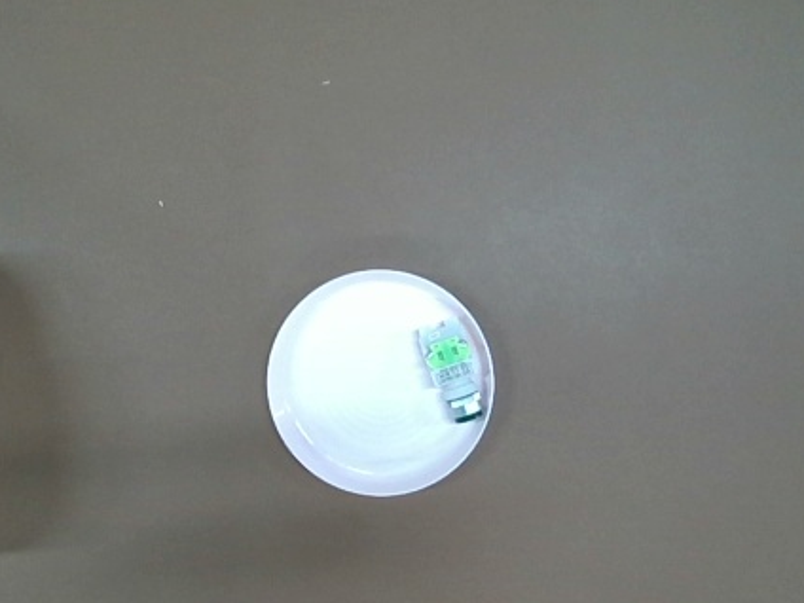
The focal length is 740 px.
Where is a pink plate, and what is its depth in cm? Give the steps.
Pixel: (351, 414)
Edge pixels: (266, 383), (493, 383)
Apparent span = 493 - 266 = 227 px
True span ≈ 18.5 cm
Distance = focal length × true span / apparent span = 740 × 18.5 / 227 = 60.3 cm
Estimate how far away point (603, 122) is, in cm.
58.5
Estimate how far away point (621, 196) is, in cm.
59.1
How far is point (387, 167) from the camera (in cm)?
59.5
